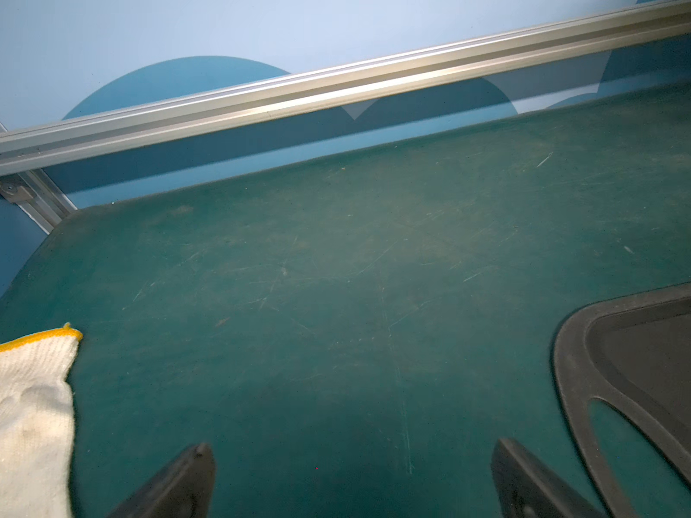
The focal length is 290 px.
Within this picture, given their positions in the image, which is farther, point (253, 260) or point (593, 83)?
point (593, 83)

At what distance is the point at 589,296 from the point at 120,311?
34.9 centimetres

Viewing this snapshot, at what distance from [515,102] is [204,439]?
0.480 m

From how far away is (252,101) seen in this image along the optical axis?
1.065 feet

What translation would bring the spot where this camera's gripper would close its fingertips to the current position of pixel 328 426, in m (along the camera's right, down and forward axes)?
(-0.013, 0.032, 0.064)

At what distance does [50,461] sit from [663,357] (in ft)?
1.147

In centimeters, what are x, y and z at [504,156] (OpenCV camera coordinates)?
(17.4, -10.3, 31.7)

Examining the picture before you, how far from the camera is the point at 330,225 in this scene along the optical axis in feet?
0.898

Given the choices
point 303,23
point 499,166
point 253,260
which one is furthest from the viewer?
point 303,23

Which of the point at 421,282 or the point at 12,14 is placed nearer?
the point at 421,282

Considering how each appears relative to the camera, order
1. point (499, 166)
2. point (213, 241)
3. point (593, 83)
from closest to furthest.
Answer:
point (213, 241) → point (499, 166) → point (593, 83)

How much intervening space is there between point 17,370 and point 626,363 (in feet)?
1.279

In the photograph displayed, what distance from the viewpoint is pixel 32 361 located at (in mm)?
208

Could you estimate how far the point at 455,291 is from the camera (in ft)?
0.673

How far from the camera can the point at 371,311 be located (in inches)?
8.01

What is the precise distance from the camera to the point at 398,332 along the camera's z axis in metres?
0.189

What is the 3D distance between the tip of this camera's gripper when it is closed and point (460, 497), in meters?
0.078

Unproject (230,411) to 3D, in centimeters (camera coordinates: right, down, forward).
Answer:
(-6.8, 8.4, 16.9)

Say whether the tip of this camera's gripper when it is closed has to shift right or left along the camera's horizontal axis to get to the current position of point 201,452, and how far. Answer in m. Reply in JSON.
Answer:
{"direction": "left", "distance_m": 0.046}

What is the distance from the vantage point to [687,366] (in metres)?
0.150

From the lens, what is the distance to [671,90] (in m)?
0.375

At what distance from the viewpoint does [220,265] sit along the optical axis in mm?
257

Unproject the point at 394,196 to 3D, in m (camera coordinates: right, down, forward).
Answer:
(0.049, -0.058, 0.293)

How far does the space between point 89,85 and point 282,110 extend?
214 mm

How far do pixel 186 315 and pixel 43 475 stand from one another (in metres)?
0.106

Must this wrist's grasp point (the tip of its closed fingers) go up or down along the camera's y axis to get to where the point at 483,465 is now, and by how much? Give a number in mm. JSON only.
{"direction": "down", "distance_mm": 39}

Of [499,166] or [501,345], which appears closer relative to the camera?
[501,345]
